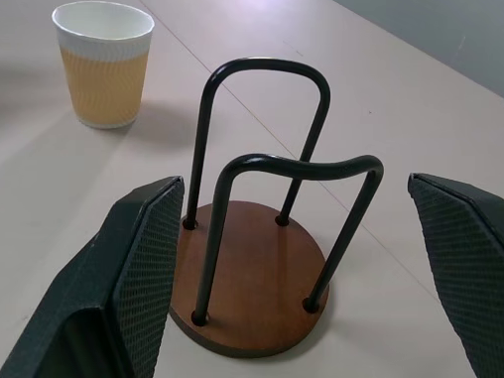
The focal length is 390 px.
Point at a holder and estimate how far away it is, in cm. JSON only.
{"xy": [253, 240], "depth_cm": 25.4}
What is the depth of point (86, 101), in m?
0.31
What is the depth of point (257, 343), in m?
0.20
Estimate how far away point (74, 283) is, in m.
0.06
